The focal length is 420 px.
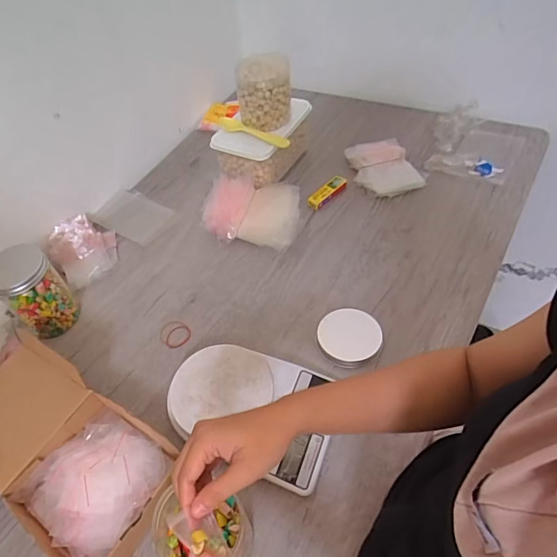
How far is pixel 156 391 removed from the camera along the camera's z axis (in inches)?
23.00

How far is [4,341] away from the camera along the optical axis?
0.61 m

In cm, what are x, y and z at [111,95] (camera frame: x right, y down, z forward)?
(-28.9, -31.0, 71.0)

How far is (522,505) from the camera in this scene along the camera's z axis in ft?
0.75

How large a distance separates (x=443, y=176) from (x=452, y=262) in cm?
21.6

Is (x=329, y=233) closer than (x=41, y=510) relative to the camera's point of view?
No

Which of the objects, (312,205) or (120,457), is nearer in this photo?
(120,457)

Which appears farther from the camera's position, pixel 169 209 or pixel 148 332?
pixel 169 209

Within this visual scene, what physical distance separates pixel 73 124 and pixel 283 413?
0.65 metres

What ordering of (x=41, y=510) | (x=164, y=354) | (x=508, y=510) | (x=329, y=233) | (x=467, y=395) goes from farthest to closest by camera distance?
(x=329, y=233) > (x=164, y=354) > (x=41, y=510) > (x=467, y=395) > (x=508, y=510)

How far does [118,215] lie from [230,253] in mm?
252

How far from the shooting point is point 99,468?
1.548ft

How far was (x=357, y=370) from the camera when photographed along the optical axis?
59.0 centimetres

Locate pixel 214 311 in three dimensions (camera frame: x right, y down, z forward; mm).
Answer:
(-107, 56, 674)

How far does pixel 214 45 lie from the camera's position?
0.66 m

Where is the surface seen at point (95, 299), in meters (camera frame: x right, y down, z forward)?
(-0.327, 0.038, 0.705)

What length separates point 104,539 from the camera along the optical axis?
0.42 meters

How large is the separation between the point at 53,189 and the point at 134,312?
338mm

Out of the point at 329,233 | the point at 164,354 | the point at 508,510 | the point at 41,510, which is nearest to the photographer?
the point at 508,510

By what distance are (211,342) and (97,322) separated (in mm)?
207

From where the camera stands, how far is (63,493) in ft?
1.46

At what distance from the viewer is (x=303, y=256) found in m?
0.75

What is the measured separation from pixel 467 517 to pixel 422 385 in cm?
14.9
